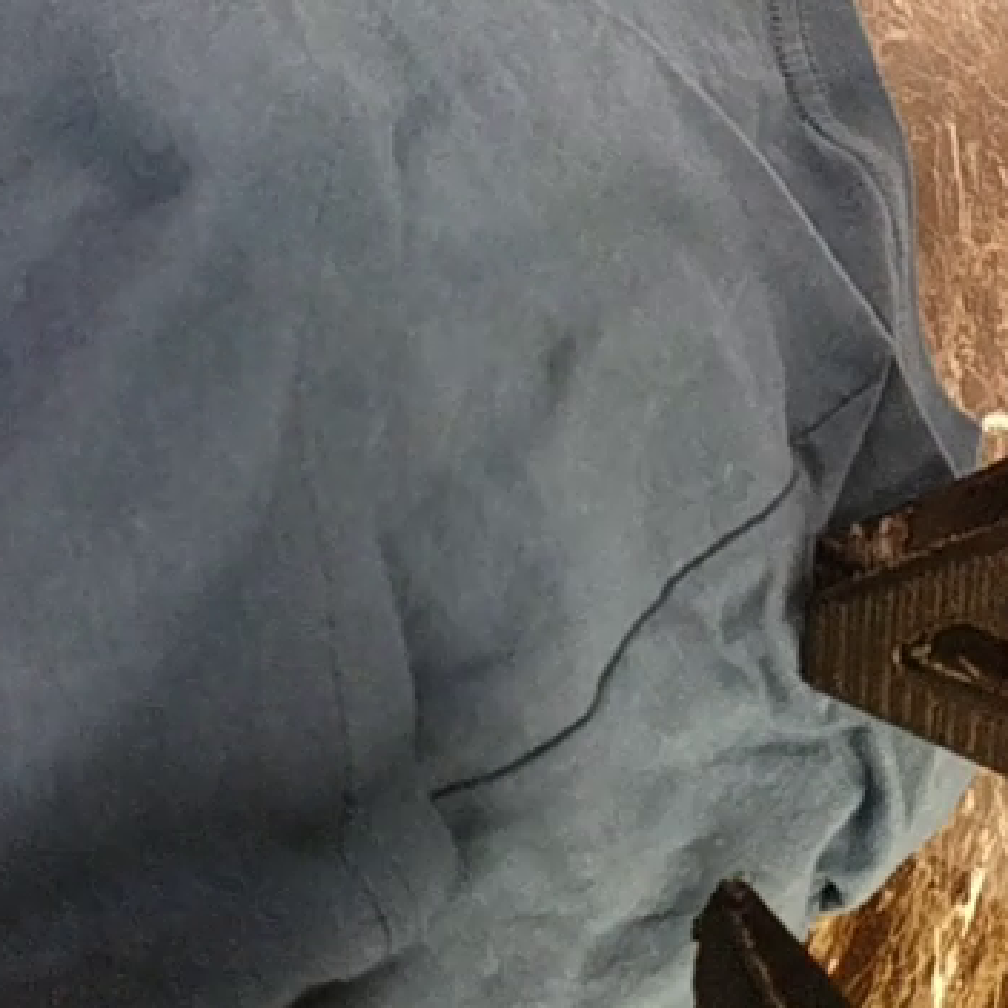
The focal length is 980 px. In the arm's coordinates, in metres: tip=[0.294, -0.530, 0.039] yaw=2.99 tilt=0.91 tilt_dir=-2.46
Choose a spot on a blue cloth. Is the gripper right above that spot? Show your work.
Blue cloth: at (244, 342)
Spot straight below the gripper: (414, 912)
Error right in the image ~ -0.023 m
Error up in the image ~ 0.061 m
Image right, in the arm's axes = (cos(yaw), sin(yaw)) = (cos(2.99), sin(2.99)) = (-0.989, 0.151)
Image up, in the arm's axes = (-sin(yaw), cos(yaw)) = (-0.151, -0.989)
Move = error right * image right + error up * image up = -0.023 * (-0.989, 0.151) + 0.061 * (-0.151, -0.989) = (0.014, -0.064) m
Goal = tip + move = (0.294, -0.530) + (0.014, -0.064) = (0.308, -0.594) m
Length of the move = sqrt(0.014**2 + (-0.064)**2) = 0.066 m
Lined up (within 0.02 m)? 0.066 >= 0.02, so no
